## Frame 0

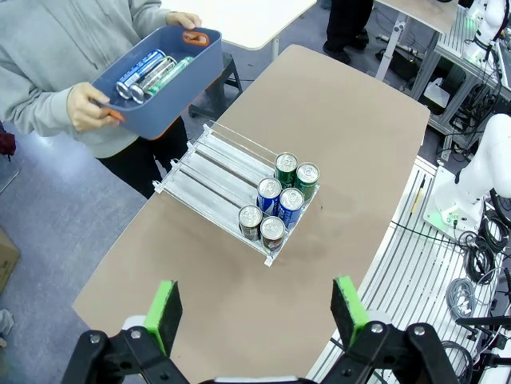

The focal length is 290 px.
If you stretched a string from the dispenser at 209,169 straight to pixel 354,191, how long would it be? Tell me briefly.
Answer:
approx 40.8 cm
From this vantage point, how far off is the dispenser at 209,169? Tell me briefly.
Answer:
Roughly 79.2 cm.
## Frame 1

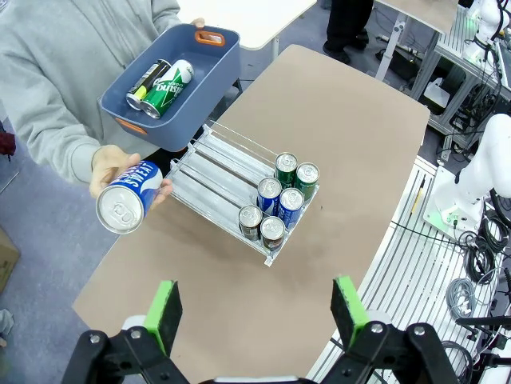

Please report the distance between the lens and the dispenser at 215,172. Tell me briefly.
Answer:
Its depth is about 78.8 cm.
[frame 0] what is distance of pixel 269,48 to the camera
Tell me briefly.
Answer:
About 231.3 cm from the camera.
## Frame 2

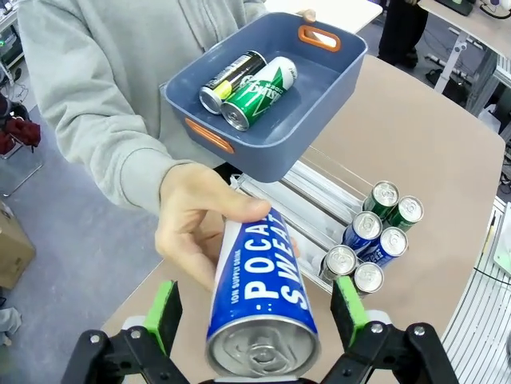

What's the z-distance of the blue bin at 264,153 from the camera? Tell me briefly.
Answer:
Somewhere near 31.3 cm.
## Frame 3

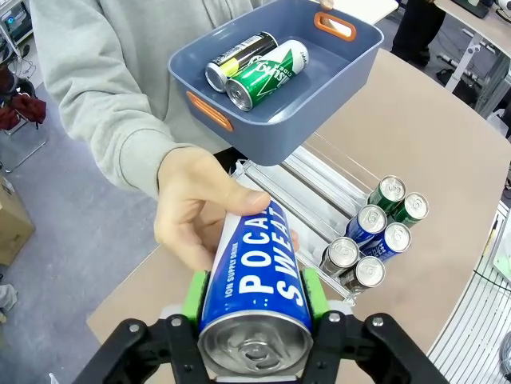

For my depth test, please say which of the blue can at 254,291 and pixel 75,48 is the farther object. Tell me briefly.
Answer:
Probably pixel 75,48.
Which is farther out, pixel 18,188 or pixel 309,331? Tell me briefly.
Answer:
Pixel 18,188 is further.
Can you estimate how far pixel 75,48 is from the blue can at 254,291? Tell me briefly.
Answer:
Best guess: 38.6 cm.
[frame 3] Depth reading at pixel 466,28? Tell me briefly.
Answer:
I'd say 246.3 cm.
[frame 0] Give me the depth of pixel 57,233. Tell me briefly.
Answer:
164.1 cm.
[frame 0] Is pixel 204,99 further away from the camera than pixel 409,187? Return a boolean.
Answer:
True
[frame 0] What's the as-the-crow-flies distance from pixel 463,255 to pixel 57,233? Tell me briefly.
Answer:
225.3 cm
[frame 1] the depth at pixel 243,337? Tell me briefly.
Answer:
About 61.7 cm from the camera.
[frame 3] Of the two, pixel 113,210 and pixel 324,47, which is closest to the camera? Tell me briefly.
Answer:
Pixel 324,47 sits closer.
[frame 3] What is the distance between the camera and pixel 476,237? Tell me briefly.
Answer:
Depth: 56.8 cm.
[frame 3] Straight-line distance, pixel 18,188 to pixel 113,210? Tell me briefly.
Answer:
99.9 cm or so.
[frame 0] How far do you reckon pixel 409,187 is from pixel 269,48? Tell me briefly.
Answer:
They're about 191.8 cm apart.
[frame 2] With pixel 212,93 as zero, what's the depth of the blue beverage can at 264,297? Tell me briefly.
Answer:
About -27.5 cm.
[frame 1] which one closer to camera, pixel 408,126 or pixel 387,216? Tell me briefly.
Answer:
Pixel 387,216 is closest.
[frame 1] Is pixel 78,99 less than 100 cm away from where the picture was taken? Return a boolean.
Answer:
True
